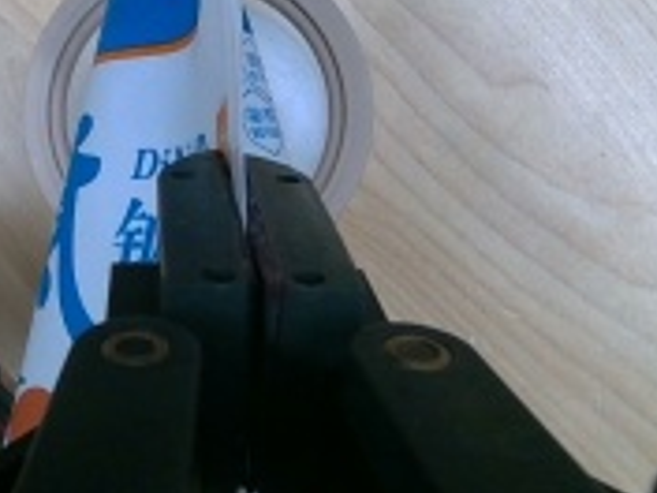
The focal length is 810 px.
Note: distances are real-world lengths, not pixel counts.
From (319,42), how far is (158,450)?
0.14 m

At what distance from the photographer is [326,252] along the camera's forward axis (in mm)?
90

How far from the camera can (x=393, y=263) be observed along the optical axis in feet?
0.93

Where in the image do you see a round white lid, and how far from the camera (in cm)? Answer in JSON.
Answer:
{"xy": [304, 91], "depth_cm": 18.4}

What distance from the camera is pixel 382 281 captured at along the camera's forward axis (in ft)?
0.93

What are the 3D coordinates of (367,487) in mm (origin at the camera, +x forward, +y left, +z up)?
(72, -3, -20)

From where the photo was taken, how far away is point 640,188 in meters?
0.29

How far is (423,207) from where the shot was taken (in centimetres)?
28.1

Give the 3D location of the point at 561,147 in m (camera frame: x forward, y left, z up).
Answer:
(0.284, -0.074, 0.033)

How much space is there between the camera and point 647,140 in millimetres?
287

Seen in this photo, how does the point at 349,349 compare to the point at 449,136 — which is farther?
the point at 449,136

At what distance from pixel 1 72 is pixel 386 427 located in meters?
0.23

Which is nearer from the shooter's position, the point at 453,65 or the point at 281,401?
the point at 281,401

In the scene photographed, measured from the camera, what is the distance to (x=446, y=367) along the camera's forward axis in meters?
0.08

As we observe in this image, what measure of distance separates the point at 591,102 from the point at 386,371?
23.0 centimetres

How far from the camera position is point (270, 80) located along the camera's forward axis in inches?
7.24

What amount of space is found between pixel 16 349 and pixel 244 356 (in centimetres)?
21.3

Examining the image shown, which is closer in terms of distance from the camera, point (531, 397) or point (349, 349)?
point (349, 349)
